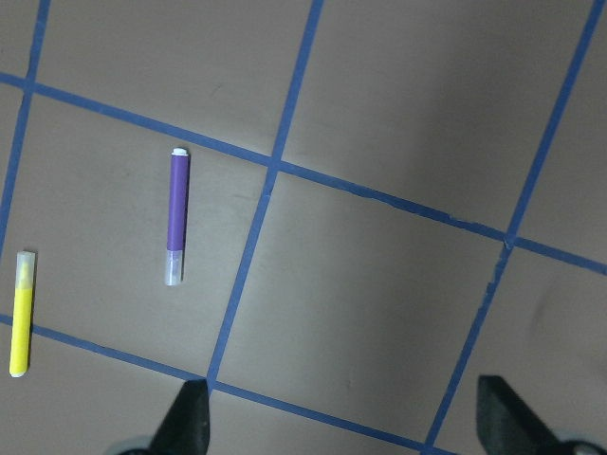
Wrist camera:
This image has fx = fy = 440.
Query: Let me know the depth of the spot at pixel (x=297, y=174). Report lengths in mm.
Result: 423 millimeters
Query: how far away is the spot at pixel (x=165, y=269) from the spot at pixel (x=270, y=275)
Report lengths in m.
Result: 0.104 meters
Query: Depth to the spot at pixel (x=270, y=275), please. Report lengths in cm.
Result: 44.1 centimeters
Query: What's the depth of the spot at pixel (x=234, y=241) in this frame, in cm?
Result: 43.5 centimeters
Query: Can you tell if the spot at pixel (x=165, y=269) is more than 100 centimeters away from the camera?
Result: no
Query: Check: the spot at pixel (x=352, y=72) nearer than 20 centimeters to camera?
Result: no
